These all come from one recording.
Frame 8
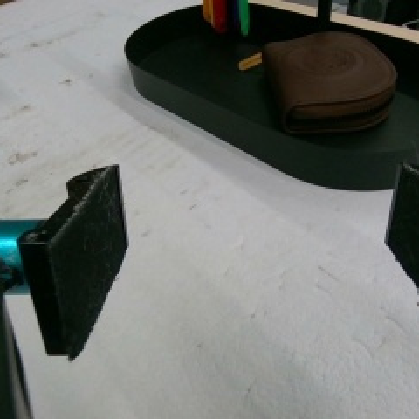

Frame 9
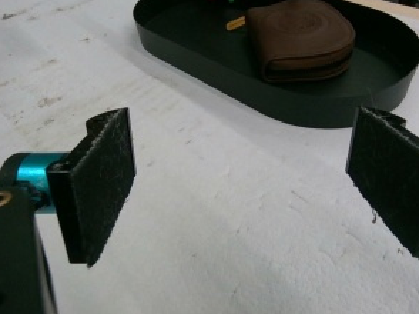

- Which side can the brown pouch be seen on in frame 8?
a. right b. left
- a
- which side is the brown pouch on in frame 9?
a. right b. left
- a
